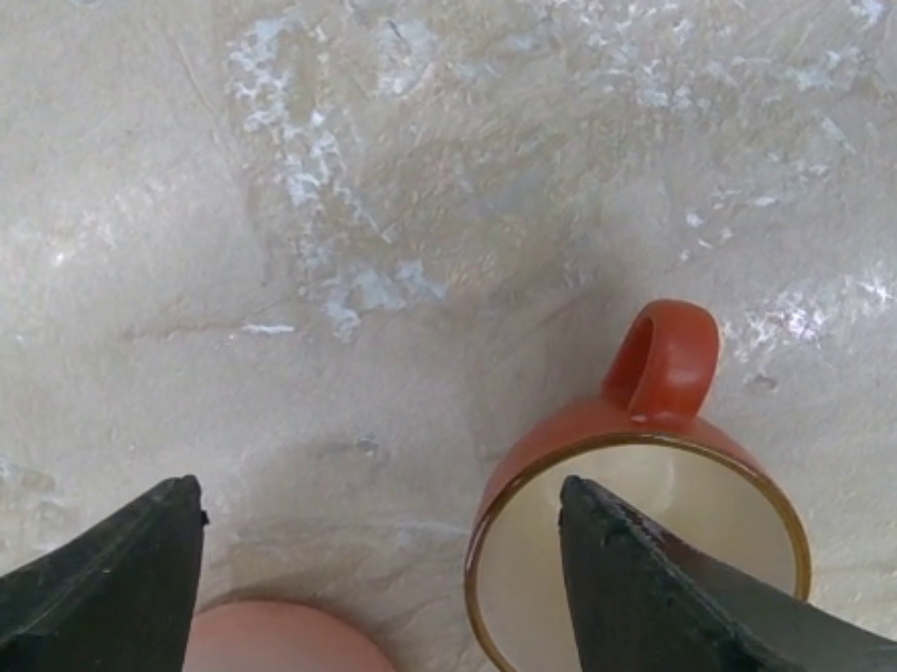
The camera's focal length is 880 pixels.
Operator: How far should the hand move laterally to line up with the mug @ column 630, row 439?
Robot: It's 4.6cm to the right.
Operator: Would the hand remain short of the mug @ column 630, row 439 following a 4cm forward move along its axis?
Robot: no
